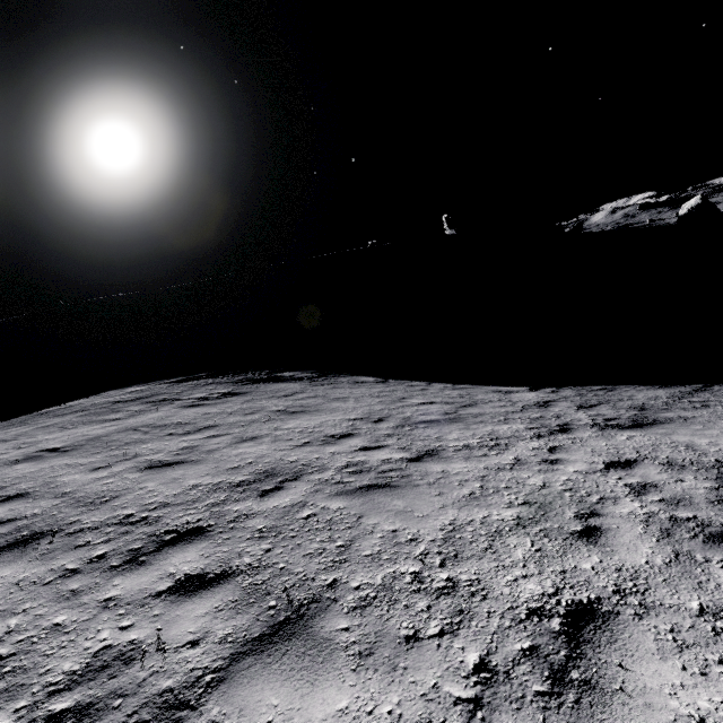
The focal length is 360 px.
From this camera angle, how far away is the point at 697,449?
5.94m

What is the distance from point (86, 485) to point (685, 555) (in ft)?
27.5

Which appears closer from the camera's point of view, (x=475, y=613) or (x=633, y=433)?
(x=475, y=613)

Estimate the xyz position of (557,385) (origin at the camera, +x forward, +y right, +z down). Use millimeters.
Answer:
(12203, 6616, 820)

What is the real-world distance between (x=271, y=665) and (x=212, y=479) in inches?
159

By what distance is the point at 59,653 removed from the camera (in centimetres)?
283

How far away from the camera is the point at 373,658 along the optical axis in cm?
254

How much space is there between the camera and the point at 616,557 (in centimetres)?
339

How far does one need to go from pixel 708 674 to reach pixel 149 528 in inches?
214

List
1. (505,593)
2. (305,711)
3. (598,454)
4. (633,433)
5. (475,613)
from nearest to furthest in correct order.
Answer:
(305,711), (475,613), (505,593), (598,454), (633,433)

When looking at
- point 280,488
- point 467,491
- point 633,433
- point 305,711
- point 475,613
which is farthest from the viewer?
point 633,433

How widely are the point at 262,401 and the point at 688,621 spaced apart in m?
11.4

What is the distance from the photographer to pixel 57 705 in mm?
2408

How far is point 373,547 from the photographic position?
12.7 ft

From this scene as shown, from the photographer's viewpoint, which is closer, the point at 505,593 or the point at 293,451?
the point at 505,593

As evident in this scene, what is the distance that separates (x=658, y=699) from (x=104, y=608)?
13.9 ft

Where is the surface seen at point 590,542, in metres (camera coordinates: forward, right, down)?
(3.65, 2.31, 1.83)

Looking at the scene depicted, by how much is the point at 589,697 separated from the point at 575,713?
0.15 metres

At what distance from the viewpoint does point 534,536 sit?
12.7 feet

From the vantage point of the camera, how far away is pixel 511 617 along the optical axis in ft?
9.15

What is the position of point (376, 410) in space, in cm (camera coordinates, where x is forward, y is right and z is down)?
(1043, 44, 142)

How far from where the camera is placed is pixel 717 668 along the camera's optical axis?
2.25m

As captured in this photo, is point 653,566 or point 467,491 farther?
point 467,491
